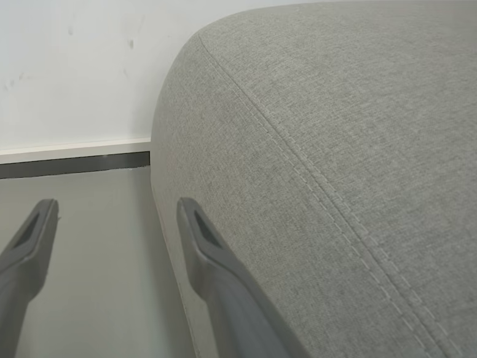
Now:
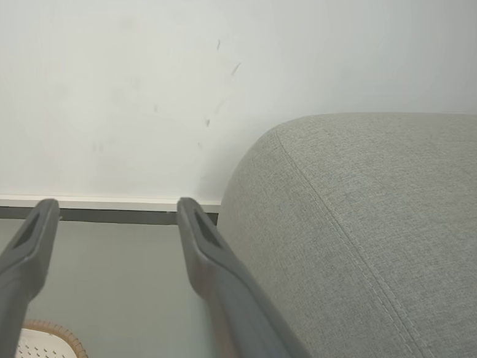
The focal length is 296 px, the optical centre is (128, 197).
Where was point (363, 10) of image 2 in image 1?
out of view
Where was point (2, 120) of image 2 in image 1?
out of view
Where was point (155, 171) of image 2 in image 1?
[81, 109]
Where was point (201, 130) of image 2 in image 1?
[123, 54]
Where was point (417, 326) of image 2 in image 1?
[358, 218]
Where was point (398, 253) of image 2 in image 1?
[332, 136]
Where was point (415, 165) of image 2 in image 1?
[350, 41]
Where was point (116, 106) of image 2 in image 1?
[18, 30]
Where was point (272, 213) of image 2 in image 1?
[193, 125]
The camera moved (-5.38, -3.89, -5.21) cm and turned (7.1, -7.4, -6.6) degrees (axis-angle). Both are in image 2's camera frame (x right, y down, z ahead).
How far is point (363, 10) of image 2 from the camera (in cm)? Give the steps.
Match in image 1: out of view, so can't triangulate
Depth ≈ 39.4 cm
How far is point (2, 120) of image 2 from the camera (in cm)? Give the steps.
Match in image 1: out of view, so can't triangulate
Depth ≈ 53.7 cm
